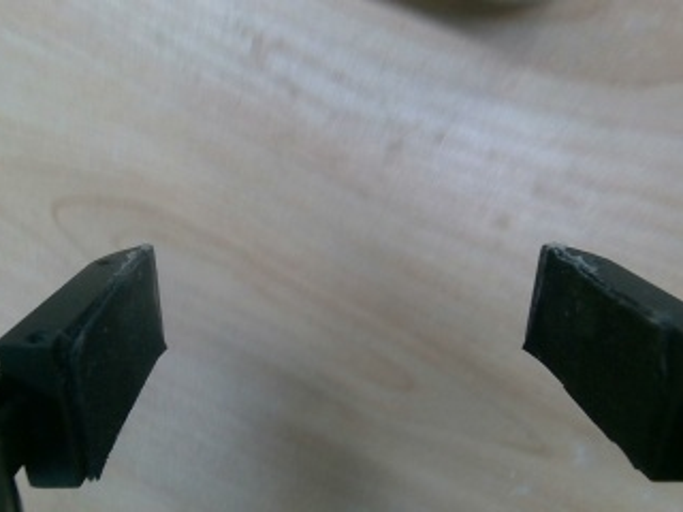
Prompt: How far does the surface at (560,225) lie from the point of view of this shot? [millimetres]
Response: ~146 mm.

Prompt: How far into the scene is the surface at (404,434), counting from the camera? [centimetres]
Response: ~14.9 cm.

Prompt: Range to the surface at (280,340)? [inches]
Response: ~5.7 in.

